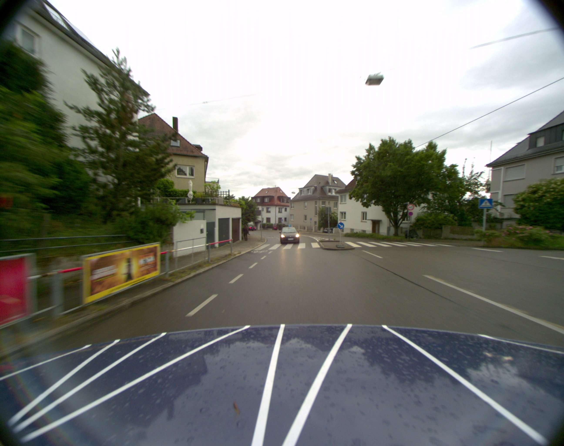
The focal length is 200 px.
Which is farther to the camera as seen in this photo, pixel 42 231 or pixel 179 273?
pixel 179 273

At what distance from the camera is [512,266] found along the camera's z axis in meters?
6.77

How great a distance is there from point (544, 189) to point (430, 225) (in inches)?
342

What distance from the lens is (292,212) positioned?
52030 mm

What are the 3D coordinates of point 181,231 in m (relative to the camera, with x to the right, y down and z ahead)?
(-4.91, 0.30, 9.60)

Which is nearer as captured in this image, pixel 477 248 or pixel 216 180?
pixel 477 248

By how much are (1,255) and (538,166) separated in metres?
35.7

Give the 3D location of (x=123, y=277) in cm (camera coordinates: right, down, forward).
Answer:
(-351, 114, 436)

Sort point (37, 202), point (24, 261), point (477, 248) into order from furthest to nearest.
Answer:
point (477, 248) > point (37, 202) > point (24, 261)

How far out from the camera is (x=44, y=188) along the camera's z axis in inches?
156

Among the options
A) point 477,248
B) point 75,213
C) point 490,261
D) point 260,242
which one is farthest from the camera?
point 260,242

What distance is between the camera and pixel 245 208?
20.4m

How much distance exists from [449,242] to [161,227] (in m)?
20.8

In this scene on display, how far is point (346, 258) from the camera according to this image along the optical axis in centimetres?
909

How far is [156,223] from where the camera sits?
7.27 metres

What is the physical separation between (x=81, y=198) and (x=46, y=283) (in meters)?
4.27

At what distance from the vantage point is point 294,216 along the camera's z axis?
2009 inches

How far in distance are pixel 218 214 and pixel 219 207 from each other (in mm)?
566

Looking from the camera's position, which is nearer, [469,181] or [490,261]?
[490,261]

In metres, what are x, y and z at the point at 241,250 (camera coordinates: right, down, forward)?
(-2.78, 1.73, 13.33)

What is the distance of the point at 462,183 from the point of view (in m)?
16.8

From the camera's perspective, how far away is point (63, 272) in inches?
191

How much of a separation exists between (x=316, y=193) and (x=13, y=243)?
42.4 metres
